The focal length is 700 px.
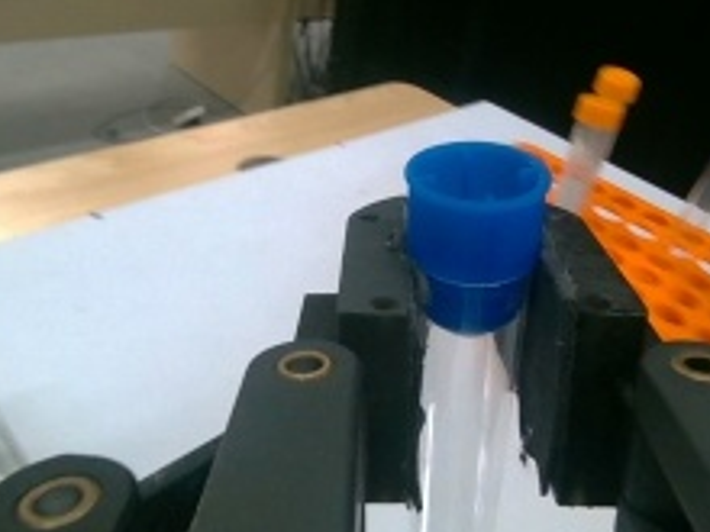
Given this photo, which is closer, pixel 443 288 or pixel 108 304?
pixel 443 288

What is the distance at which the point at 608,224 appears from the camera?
0.405m

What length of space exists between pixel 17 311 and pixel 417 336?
0.309 metres

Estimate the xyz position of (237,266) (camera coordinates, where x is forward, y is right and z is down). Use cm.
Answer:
(39.9, -6.6, 0.0)

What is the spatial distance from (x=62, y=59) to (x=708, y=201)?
90.25 inches

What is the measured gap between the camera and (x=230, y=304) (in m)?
0.371

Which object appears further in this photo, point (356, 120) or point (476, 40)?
point (476, 40)

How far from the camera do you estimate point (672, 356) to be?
0.073 metres

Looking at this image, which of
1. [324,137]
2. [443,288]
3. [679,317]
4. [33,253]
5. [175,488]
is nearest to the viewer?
[175,488]

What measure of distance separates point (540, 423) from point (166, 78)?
2.337 m

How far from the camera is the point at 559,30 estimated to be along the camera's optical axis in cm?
125.7

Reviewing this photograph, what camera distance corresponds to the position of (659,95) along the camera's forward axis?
3.716ft

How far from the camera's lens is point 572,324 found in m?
0.079

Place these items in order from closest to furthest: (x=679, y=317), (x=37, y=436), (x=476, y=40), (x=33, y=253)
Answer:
(x=37, y=436)
(x=679, y=317)
(x=33, y=253)
(x=476, y=40)

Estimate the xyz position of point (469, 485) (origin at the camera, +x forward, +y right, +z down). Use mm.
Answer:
(99, 16, 31)

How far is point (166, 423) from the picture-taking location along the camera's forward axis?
0.303 meters

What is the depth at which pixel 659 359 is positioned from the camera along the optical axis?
0.072 meters

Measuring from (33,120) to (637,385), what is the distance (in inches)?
81.71

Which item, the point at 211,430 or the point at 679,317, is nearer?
the point at 211,430

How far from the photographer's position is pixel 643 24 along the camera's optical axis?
1122 mm

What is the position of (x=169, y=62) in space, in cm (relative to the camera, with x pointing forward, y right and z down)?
(233.1, -61.0, -67.5)

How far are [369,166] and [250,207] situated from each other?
4.37 inches

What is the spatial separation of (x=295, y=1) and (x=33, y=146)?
2.501 ft
